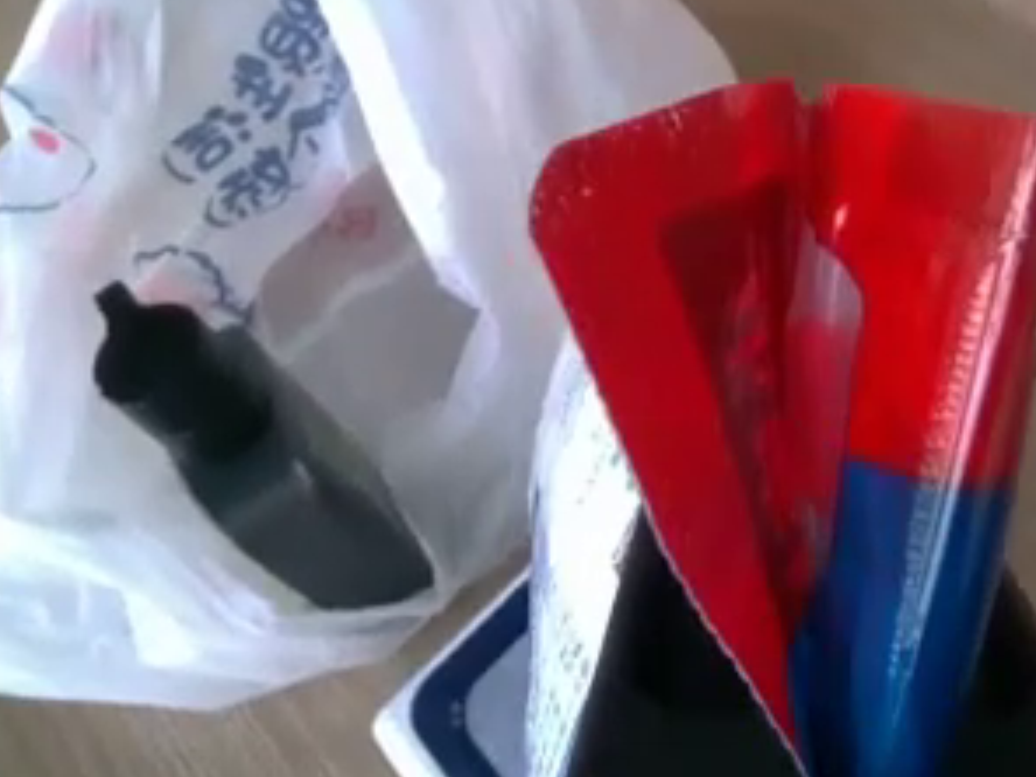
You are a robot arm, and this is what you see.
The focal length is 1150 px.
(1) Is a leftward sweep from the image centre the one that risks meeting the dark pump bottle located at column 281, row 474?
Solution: Yes.
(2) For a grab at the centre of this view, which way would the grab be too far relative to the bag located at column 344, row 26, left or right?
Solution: Right.
